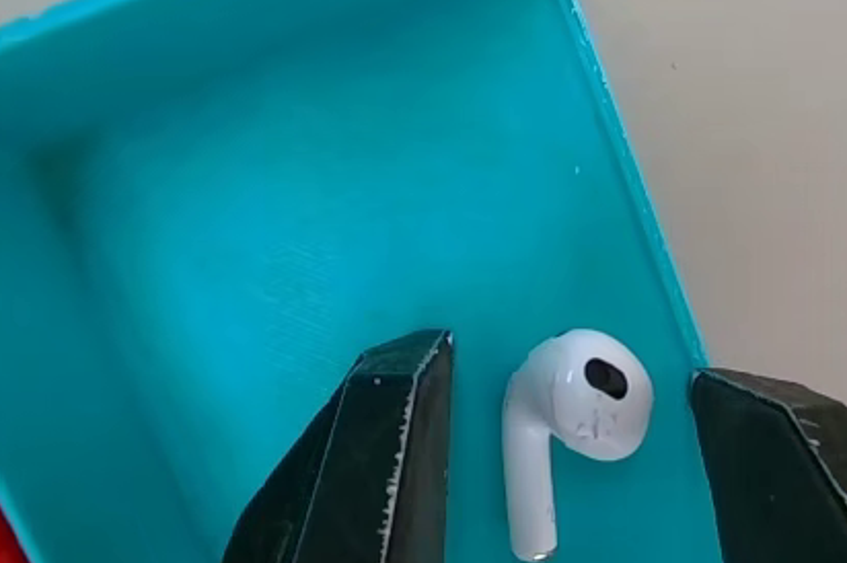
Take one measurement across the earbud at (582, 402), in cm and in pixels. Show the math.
Real size ≈ 2.6 cm
Edge pixels: (506, 497), (626, 348)
Apparent size = sqrt((626 - 506)^2 + (497 - 348)^2) = 191 px
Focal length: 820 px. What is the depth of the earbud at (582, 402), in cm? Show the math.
Depth = focal length * real size / apparent size = 820 * 2.6 / 191 = 11.2 cm
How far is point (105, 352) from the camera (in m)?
0.109
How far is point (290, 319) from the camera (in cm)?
11.3
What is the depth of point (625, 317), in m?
0.116
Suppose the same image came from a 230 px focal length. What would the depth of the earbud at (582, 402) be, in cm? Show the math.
Depth = focal length * real size / apparent size = 230 * 2.6 / 191 = 3.1 cm
